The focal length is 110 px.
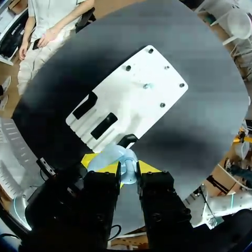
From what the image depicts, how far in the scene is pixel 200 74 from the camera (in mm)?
261

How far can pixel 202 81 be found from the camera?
264 millimetres

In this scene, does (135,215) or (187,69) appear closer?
(187,69)

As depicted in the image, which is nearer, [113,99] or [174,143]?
[113,99]

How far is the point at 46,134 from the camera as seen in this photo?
254 mm

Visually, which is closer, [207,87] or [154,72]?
[154,72]

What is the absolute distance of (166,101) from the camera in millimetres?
258

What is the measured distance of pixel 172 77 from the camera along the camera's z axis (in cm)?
25.0

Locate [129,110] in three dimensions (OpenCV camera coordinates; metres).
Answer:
(0.008, -0.036, 0.254)

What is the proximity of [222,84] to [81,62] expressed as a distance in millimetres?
471

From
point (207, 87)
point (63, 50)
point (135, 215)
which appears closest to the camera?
point (63, 50)

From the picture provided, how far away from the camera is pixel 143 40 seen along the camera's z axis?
0.783ft

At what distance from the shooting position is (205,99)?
0.272 meters

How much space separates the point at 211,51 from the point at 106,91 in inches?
16.38

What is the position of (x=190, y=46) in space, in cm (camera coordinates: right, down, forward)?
(20.6, -25.9, 24.7)

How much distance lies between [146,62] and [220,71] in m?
0.304

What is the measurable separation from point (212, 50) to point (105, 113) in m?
0.455

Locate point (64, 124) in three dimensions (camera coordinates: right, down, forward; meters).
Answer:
(-0.158, -0.004, 0.254)

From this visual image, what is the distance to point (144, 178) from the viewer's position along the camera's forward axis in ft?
0.272

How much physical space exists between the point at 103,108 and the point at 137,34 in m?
0.232

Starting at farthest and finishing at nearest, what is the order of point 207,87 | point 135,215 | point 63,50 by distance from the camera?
1. point 135,215
2. point 207,87
3. point 63,50

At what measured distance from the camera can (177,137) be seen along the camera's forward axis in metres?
0.279

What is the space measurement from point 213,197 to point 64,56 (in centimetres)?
85.5
